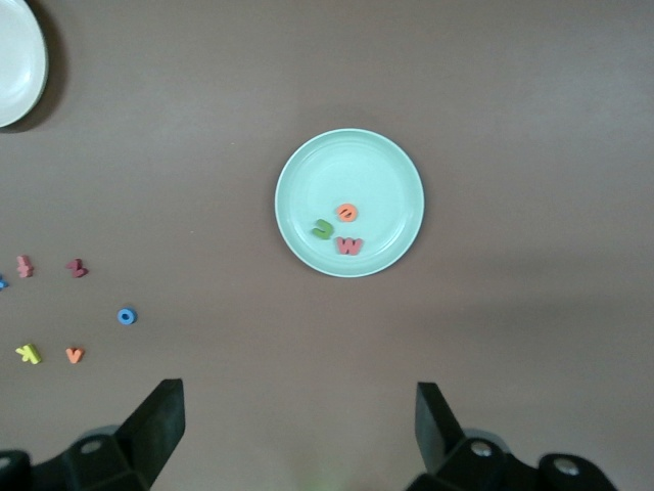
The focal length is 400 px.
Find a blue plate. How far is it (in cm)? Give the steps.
Position in the image: (358, 168)
Opposite edges: (275, 203), (423, 203)
Apparent size = 423 - 275 = 148 px
Physical size: about 19.8 cm
Distance = focal length * physical size / apparent size = 400 * 19.8 / 148 = 53.5 cm
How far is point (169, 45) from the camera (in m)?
0.527
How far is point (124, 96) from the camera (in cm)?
54.5
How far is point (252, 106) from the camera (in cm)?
53.6
